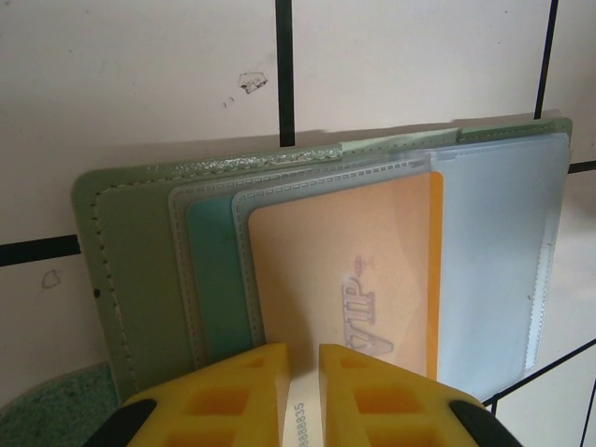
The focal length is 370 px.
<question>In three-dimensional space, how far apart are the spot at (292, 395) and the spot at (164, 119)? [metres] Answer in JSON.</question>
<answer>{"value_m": 0.074}</answer>
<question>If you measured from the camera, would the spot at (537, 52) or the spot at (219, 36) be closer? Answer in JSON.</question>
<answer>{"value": "spot at (219, 36)"}</answer>
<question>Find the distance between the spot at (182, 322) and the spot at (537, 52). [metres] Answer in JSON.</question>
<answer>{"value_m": 0.137}</answer>
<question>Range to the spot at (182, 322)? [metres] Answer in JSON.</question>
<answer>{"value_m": 0.080}</answer>
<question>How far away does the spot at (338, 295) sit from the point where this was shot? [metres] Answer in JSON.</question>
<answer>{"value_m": 0.095}</answer>
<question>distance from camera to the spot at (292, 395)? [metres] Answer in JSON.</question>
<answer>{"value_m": 0.096}</answer>
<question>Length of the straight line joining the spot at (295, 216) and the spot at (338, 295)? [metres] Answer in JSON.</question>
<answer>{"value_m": 0.025}</answer>
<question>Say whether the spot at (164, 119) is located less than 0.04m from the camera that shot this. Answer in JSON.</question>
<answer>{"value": false}</answer>
